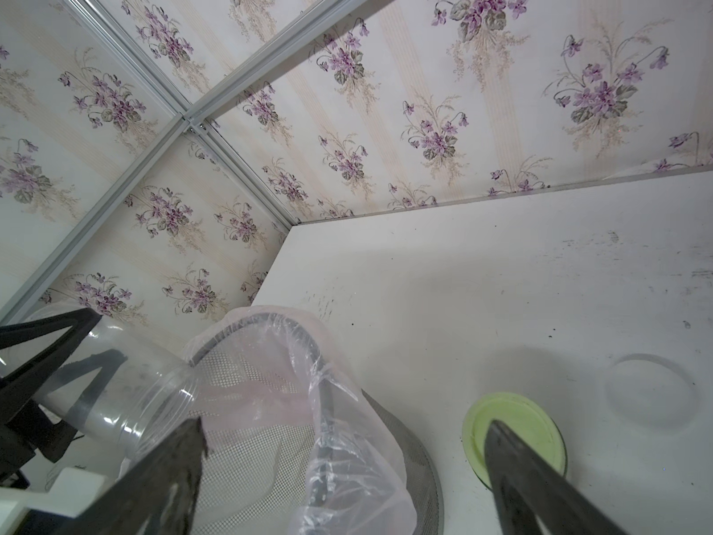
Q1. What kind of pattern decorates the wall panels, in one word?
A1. Floral

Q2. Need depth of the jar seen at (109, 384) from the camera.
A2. around 215 millimeters

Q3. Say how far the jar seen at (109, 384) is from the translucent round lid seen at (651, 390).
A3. around 508 millimeters

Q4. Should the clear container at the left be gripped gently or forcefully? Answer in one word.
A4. Gently

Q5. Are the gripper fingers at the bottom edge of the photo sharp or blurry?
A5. Blurry and out of focus

